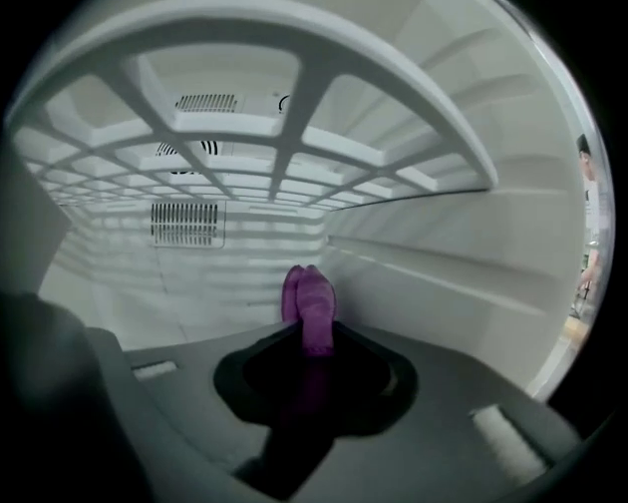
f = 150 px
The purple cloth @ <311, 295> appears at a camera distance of 11 centimetres.
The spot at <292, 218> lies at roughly 17 centimetres from the camera.
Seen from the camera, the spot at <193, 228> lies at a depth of 14 centimetres.
